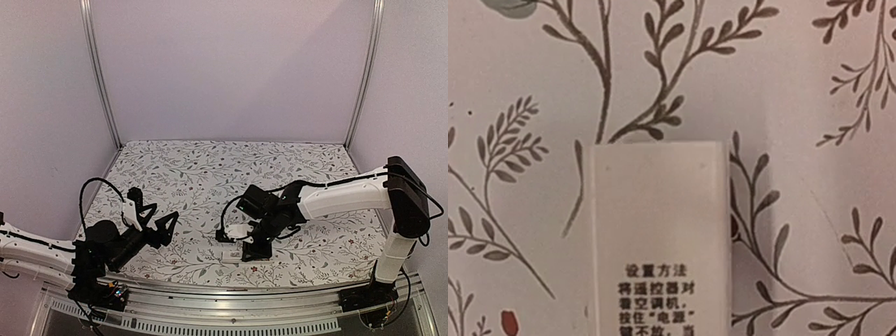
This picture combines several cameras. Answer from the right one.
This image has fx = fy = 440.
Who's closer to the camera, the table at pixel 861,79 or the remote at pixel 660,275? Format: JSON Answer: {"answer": "remote"}
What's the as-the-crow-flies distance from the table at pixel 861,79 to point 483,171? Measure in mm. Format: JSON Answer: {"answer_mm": 114}
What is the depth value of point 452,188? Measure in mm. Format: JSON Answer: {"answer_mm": 123}
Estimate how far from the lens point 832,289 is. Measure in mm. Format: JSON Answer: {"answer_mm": 120}
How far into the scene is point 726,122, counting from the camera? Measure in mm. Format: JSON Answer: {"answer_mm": 122}
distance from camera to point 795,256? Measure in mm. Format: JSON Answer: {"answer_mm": 120}
